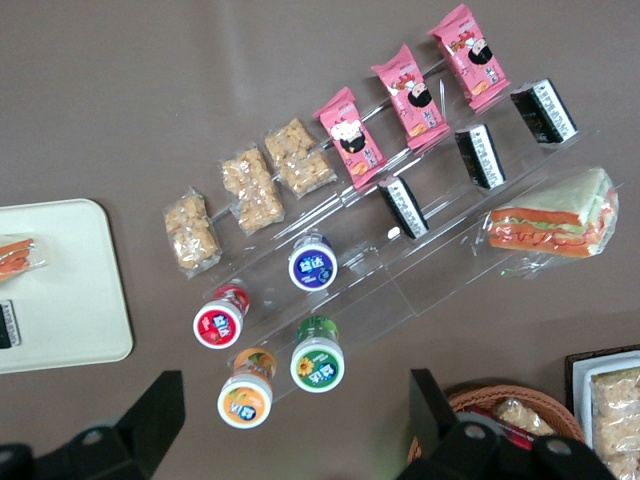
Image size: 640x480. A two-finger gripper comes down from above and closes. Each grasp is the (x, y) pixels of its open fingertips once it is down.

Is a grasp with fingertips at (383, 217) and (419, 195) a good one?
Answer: Yes

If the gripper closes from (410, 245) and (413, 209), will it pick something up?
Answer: No

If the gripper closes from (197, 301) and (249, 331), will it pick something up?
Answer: Yes

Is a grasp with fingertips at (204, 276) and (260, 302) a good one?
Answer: No

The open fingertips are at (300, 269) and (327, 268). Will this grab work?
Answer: No

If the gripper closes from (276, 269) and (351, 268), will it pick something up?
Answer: Yes

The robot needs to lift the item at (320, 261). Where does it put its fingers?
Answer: [[282, 261], [344, 262]]

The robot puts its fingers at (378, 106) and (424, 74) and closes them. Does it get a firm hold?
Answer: Yes

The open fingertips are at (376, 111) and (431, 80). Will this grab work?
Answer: Yes

